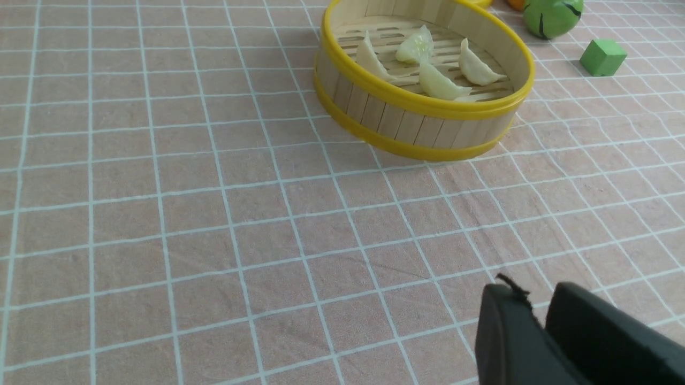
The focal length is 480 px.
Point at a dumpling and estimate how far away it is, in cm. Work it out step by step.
Location: (436, 83)
Edges: (419, 72), (458, 97)
Size in pixels = √((458 − 419)² + (97 − 72)²) = 46 px
True size ≈ 4.8 cm
Depth = focal length × true size / size in pixels = 480 × 4.8 / 46 = 50.1 cm
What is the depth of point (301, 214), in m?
0.407
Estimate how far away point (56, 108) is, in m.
0.425
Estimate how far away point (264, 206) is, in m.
0.403
